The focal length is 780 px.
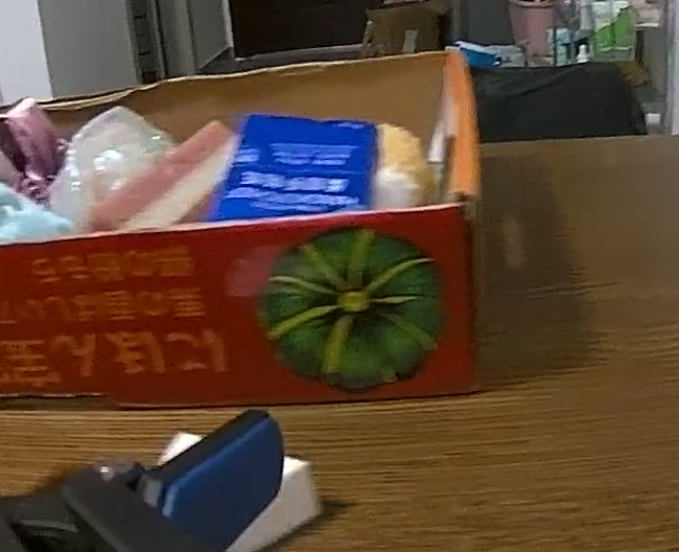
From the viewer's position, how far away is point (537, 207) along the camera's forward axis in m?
0.391

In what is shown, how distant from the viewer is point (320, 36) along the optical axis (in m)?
4.656

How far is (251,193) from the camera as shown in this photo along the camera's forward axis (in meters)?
0.260

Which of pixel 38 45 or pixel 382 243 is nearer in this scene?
pixel 382 243

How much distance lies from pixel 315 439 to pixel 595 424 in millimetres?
91

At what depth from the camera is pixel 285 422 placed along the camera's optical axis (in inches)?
10.30

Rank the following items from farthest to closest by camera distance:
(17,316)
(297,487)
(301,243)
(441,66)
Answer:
(441,66)
(17,316)
(301,243)
(297,487)

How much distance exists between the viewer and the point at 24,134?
0.411 meters

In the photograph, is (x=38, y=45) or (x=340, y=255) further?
(x=38, y=45)

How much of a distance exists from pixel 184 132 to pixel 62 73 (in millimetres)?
2556

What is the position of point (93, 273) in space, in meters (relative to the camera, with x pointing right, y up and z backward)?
(-0.082, 0.000, -0.250)

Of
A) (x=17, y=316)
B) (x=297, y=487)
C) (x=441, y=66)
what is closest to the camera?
(x=297, y=487)

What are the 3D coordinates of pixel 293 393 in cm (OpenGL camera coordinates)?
(-1.7, -4.0, -26.6)

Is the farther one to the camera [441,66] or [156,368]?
[441,66]

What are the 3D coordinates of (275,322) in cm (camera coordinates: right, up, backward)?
(-2.1, -1.5, -25.2)

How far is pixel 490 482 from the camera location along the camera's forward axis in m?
0.222

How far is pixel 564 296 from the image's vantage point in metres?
0.308

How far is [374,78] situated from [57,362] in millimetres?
250

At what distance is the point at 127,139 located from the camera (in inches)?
14.05

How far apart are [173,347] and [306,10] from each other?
461.5 cm

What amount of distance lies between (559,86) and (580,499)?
3.072 feet

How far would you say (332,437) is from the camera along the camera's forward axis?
252 millimetres

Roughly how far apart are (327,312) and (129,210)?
0.080m
